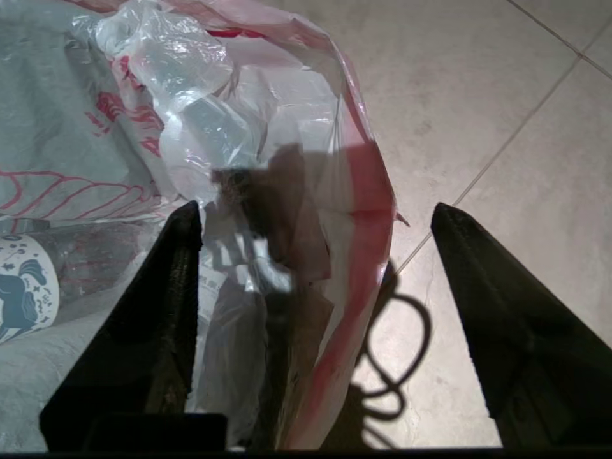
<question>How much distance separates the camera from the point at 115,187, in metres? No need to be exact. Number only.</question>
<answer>0.24</answer>
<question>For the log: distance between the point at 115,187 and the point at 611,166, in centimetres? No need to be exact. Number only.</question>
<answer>46</answer>
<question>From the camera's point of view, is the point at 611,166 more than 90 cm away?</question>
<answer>nope</answer>
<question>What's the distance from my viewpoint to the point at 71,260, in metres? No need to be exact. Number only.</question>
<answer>0.26</answer>
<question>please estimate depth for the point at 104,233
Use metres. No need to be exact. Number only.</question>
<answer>0.29</answer>
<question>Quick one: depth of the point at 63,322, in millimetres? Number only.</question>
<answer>249</answer>
